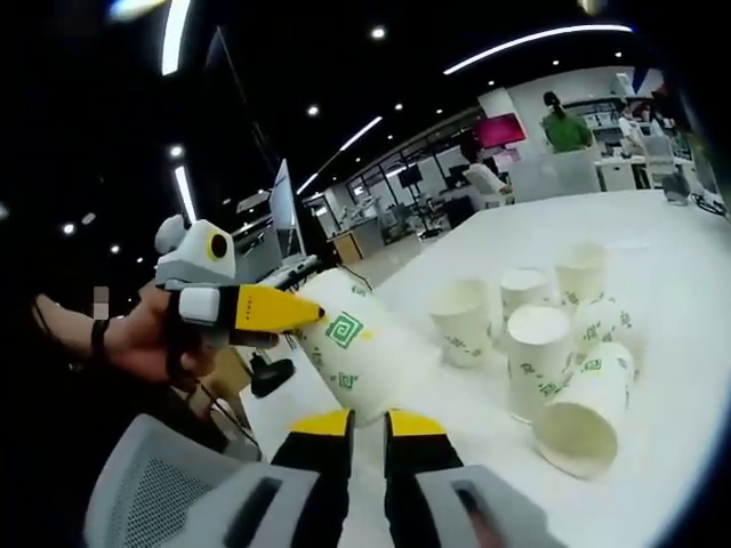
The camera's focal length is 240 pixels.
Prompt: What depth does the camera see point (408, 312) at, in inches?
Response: 17.7 in

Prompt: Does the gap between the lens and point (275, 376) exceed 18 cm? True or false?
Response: true

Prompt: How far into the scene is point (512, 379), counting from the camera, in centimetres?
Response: 16.0 cm

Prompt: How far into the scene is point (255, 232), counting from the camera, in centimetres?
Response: 516.0 cm

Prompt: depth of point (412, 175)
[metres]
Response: 3.789 m

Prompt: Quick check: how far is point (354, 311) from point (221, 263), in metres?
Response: 0.152 m

